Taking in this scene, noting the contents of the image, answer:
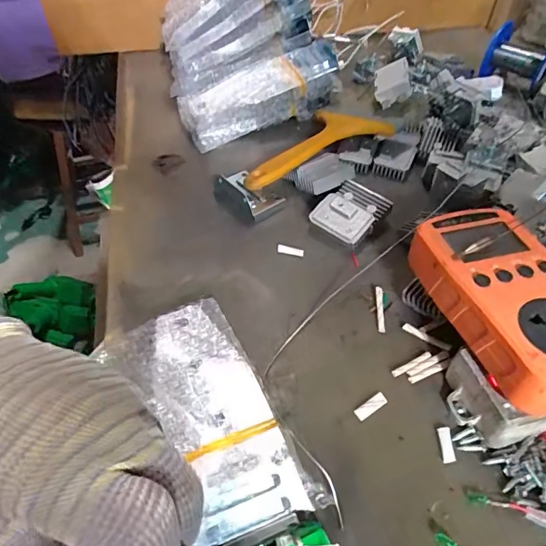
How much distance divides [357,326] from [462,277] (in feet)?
0.263

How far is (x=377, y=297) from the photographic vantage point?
1.053 feet

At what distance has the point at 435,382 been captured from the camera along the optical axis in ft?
0.910

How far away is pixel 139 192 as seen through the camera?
417mm

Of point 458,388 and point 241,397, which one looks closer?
point 241,397

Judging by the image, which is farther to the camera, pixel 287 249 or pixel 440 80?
pixel 440 80

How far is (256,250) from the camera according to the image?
35.4 centimetres

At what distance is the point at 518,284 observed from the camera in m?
0.249

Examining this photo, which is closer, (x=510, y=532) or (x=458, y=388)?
(x=510, y=532)

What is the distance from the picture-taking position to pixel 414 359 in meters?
0.289

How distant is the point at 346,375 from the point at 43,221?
1513 millimetres

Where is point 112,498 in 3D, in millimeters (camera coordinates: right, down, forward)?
(-48, 68, 129)

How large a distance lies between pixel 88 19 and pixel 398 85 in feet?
1.487

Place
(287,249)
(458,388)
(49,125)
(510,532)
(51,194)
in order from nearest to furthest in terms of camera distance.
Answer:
(510,532) → (458,388) → (287,249) → (49,125) → (51,194)

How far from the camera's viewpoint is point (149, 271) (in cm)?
34.1

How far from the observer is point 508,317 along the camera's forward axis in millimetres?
233

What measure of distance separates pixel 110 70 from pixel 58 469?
2.147 feet

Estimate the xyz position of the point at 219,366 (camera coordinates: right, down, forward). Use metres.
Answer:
(-0.032, 0.055, 0.256)

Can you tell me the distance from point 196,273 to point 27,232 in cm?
139.9

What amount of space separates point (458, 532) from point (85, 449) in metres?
0.192

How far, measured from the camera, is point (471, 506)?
23.1 centimetres

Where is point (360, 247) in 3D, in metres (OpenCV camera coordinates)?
(0.071, -0.020, 0.359)

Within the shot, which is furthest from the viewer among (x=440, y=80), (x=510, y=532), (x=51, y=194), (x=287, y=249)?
(x=51, y=194)
